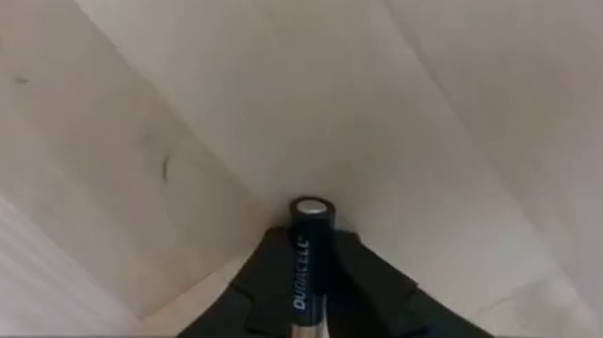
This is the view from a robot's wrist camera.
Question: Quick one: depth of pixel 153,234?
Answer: 9.7 cm

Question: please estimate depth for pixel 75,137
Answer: 8.8 cm

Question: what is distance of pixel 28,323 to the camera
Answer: 10.7 cm

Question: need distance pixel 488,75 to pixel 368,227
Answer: 3.7 cm

